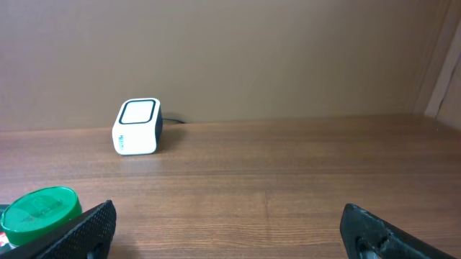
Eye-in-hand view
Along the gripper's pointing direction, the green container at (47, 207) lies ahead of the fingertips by 118 mm.
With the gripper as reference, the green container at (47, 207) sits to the left.
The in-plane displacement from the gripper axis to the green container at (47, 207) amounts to 196 mm left and 109 mm down.
